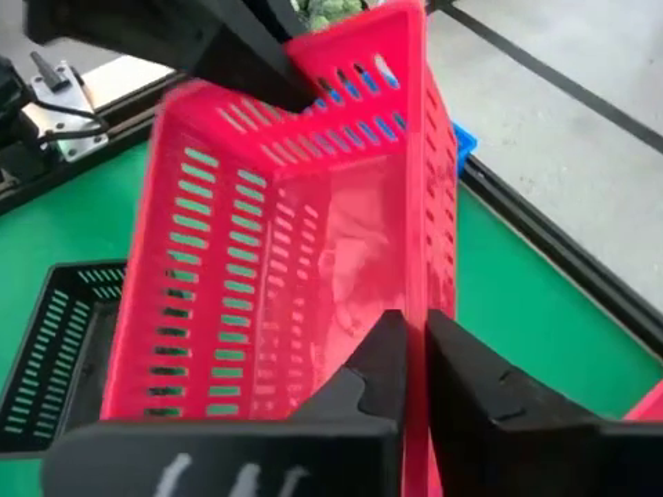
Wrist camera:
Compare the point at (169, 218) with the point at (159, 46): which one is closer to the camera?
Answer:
The point at (159, 46)
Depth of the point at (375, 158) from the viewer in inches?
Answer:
Around 7.3 inches
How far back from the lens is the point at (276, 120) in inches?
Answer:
Around 7.0 inches
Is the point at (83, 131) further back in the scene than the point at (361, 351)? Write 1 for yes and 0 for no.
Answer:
1
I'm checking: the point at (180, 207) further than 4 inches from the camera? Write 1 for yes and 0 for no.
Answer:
1
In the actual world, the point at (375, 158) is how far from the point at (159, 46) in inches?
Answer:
Around 3.4 inches
